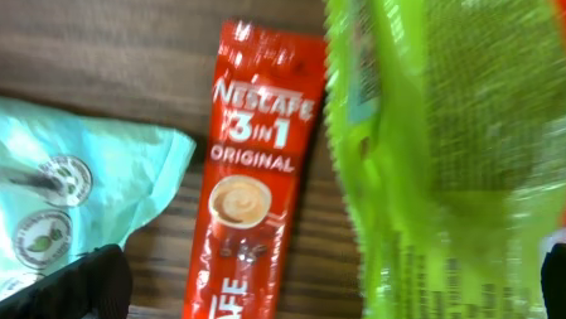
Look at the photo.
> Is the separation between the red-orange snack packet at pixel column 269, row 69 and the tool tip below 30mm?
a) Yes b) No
b)
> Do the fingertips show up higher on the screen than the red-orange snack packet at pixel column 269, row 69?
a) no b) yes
a)
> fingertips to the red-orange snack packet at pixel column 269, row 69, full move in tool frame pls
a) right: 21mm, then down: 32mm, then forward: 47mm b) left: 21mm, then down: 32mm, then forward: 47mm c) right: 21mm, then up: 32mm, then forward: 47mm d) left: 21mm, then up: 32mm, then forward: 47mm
d)
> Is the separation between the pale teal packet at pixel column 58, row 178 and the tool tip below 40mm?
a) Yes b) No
b)
